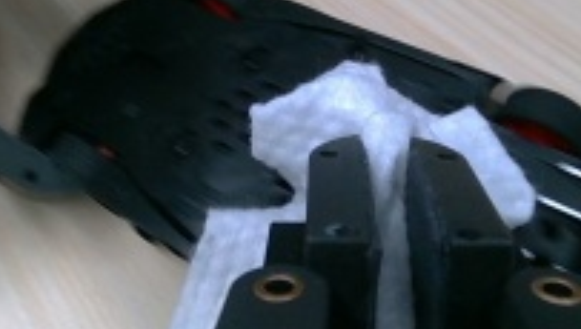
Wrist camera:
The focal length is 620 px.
please estimate depth for the spot at (x=387, y=296)
Tell me briefly. Somewhere near 8.8 cm.
Determine the distance from the wipe at (x=364, y=135) to the spot at (x=344, y=224). Tell me briefly. About 2.4 cm apart.
Need depth of the spot at (x=147, y=133) from the camera. Tell me briefly. Around 15.0 cm.
Which is closer to where the photo was taken from, the spot at (x=519, y=195) or the spot at (x=316, y=58)? Answer in a sentence. It looks like the spot at (x=519, y=195) is nearer.
Would you say the wipe at (x=364, y=135) lies more than 14 cm from where the camera is? True or false? false
